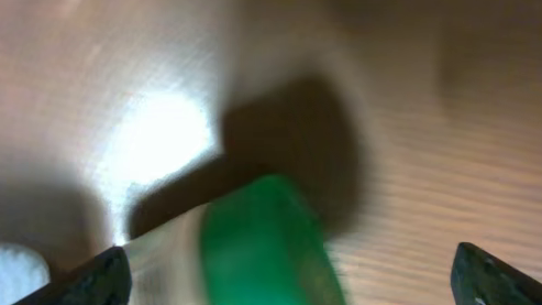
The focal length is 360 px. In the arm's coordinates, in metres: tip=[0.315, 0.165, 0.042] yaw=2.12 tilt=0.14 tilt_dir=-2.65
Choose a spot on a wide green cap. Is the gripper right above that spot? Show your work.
Wide green cap: pixel (274, 291)
Going straight down, the gripper lands at: (284, 262)
Error right in the image: about -0.003 m
Error up in the image: about -0.006 m
Image right, in the arm's axes = (cos(yaw), sin(yaw)) = (cos(2.12), sin(2.12)) = (-0.522, 0.853)
Image up, in the arm's axes = (-sin(yaw), cos(yaw)) = (-0.853, -0.522)
Move = error right * image right + error up * image up = -0.003 * (-0.522, 0.853) + (-0.006) * (-0.853, -0.522) = (0.007, 0.001) m
New position = tip + move = (0.315, 0.165) + (0.007, 0.001) = (0.322, 0.166) m
Distance to move = sqrt(0.007^2 + 0.001^2) = 0.007 m
Lined up (within 0.02 m)? 0.007 < 0.02, so yes
